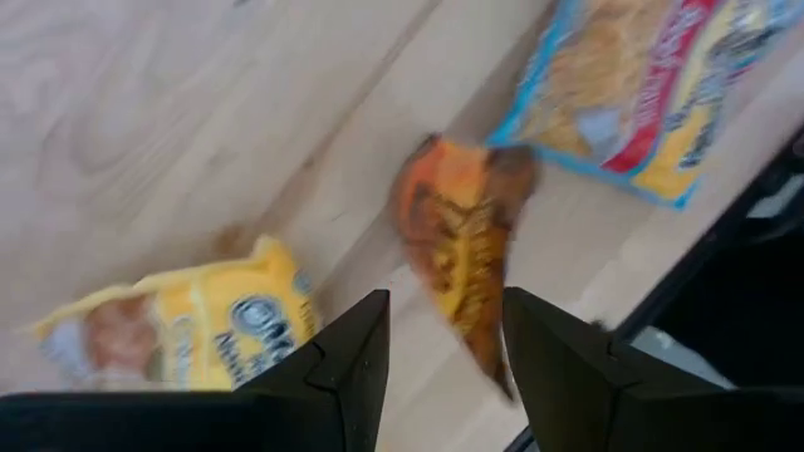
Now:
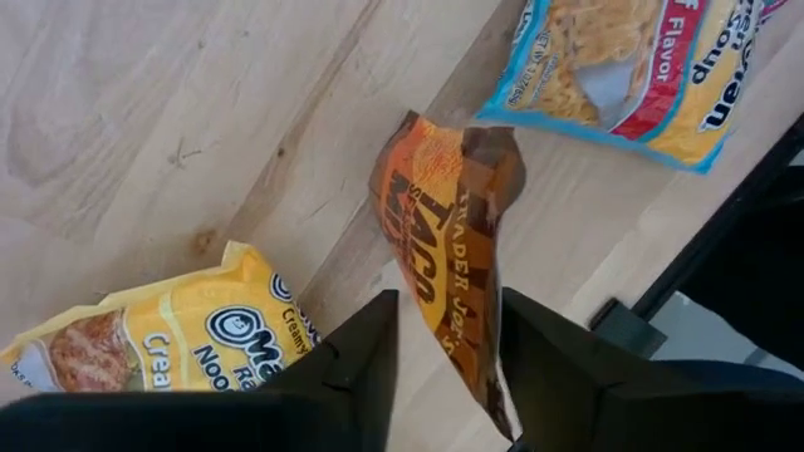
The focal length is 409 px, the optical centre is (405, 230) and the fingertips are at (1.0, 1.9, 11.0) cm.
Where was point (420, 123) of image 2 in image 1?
[442, 142]
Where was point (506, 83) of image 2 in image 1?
[513, 117]
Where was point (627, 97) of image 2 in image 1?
[614, 137]
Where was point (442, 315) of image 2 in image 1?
[458, 299]
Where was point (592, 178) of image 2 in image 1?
[583, 208]
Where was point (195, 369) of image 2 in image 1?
[213, 354]
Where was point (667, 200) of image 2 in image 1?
[647, 231]
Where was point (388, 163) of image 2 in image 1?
[411, 176]
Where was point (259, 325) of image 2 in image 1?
[278, 316]
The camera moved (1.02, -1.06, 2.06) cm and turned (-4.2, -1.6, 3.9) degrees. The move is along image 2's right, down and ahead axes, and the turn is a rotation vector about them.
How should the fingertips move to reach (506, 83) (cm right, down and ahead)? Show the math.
Match in image 1: (513, 117)
Lens distortion: small, but the parallax is too slight for a reliable depth
Estimated depth ≈ 17.3 cm
Right of the camera = (x - centre x) · depth / focal length = (506 - 405) · 17.3 / 409 = 4.3 cm
Down from the camera = (y - centre y) · depth / focal length = (83 - 230) · 17.3 / 409 = -6.2 cm
From the fingertips = (right, down, depth) - fingertips = (4.3, -6.2, 17.3) - (1.0, 1.9, 11.0) = (3.3, -8.1, 6.3) cm
Is that point where the fingertips would close? no
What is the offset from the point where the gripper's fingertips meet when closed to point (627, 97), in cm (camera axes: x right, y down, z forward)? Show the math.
Match in image 1: (614, 137)
Lens distortion: small
Without the rotation = (614, 137) rotated by (4.2, 1.6, -3.9) degrees = (625, 88)
Parallax in y = 88 - 97 = -9 px, too small to triangulate
Estimated depth ≈ 16.9 cm
Right of the camera ≈ 9.3 cm
Down from the camera ≈ -5.6 cm
From the fingertips = (right, down, depth) - fingertips = (9.3, -5.6, 16.9) - (1.0, 1.9, 11.0) = (8.3, -7.5, 5.9) cm
Is that point where the fingertips would close? no
